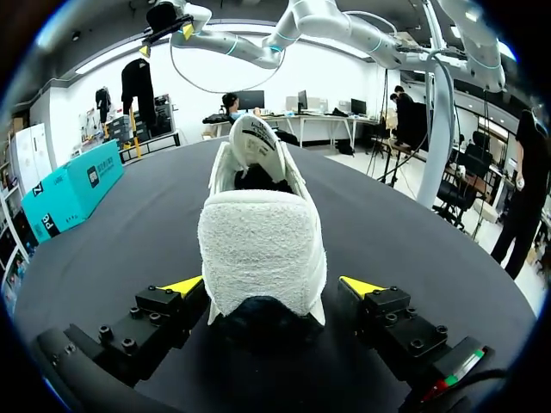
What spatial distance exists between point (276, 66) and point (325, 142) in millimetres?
3605

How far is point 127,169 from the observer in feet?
1.938

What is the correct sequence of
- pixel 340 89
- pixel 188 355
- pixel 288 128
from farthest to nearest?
pixel 340 89, pixel 288 128, pixel 188 355

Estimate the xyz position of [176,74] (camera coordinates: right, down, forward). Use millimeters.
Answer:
(-1604, -2255, 2042)

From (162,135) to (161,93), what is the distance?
2.921 feet

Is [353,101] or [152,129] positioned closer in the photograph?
[152,129]

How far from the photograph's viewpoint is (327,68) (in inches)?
116.89

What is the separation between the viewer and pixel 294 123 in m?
3.153

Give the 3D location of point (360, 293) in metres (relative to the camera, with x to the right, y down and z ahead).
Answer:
(0.043, 0.042, 0.077)

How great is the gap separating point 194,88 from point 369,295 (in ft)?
11.006

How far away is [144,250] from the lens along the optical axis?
0.197 meters

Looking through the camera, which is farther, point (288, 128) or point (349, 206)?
point (288, 128)

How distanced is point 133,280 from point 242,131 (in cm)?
20.2

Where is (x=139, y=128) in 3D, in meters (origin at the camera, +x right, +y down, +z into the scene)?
(-1.941, -1.191, 1.898)

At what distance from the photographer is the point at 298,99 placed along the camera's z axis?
9.679 ft

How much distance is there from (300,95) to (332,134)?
136.3 centimetres

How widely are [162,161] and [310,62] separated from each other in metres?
3.807

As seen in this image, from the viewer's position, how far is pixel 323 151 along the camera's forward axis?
352.0 cm

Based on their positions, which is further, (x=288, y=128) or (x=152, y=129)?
(x=288, y=128)

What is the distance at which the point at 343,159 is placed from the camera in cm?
304.1

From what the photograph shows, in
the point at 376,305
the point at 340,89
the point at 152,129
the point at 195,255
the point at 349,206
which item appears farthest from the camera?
the point at 340,89

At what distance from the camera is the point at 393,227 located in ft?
0.728

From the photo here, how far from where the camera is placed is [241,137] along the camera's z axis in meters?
0.148
